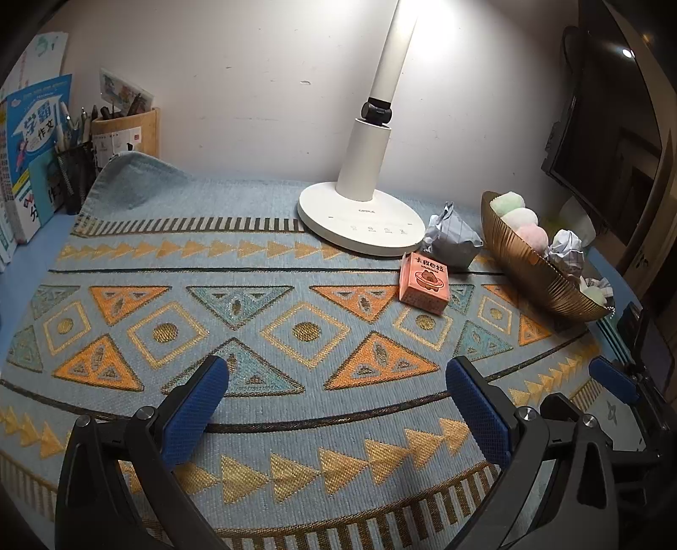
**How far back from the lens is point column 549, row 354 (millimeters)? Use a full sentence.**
The camera is separated from point column 549, row 354 by 206 millimeters.

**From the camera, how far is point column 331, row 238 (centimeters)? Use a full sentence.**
The distance between the lens and point column 331, row 238 is 25.3 centimeters.

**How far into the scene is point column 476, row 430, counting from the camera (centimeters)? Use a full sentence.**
Point column 476, row 430 appears at a camera distance of 7.3 centimeters.

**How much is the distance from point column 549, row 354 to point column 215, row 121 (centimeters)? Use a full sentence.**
From point column 549, row 354 to point column 215, row 121 it is 49.6 centimeters.

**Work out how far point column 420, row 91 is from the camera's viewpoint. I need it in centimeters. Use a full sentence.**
Point column 420, row 91 has a depth from the camera of 29.0 centimeters.

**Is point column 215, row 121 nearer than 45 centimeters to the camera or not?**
Yes

